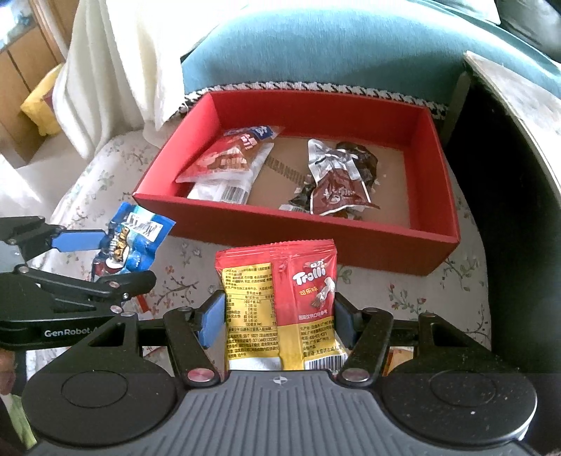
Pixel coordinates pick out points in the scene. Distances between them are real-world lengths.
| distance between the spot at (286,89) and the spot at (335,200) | 16.4 centimetres |
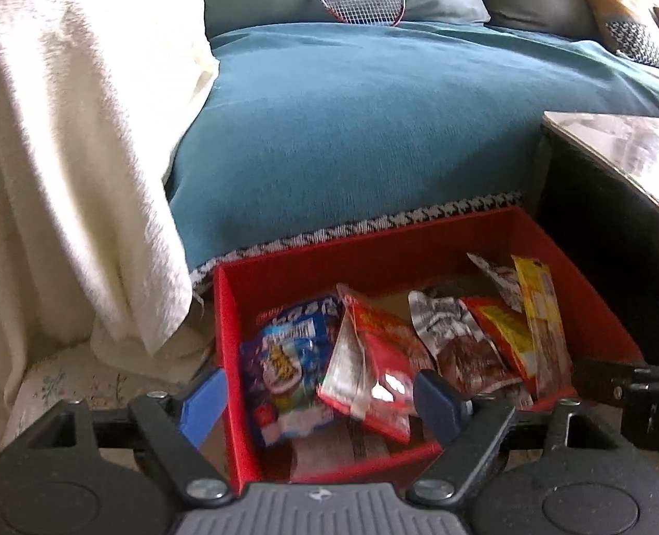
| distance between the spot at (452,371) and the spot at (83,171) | 28.7 centimetres |
